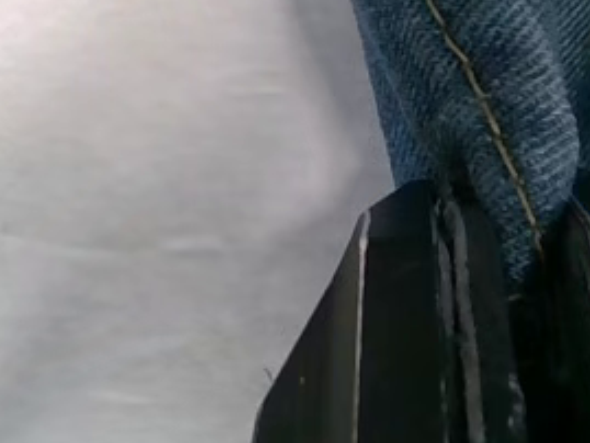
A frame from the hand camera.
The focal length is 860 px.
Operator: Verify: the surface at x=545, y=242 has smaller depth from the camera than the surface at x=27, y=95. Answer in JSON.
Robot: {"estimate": true}
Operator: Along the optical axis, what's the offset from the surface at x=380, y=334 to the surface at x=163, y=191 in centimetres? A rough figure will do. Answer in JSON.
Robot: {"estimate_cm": 6}
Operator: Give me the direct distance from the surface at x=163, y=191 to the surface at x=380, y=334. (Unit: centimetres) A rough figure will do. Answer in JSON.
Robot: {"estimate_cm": 6}
